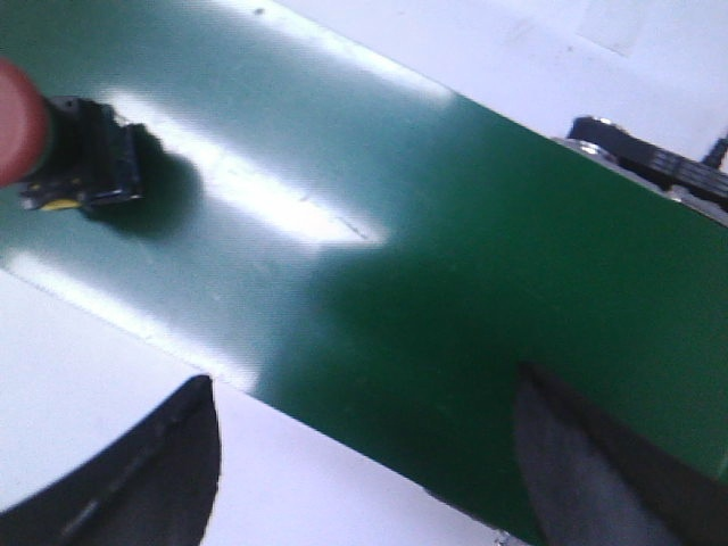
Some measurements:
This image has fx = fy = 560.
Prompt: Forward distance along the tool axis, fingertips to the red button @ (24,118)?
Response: 0.9 cm.

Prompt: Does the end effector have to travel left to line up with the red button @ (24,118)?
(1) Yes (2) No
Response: 1

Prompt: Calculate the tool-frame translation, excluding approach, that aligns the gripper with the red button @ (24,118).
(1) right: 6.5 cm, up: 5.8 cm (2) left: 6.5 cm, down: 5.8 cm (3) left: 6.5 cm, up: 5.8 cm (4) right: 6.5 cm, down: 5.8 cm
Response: 3

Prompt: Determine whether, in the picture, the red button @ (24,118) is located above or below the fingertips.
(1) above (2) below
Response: 1

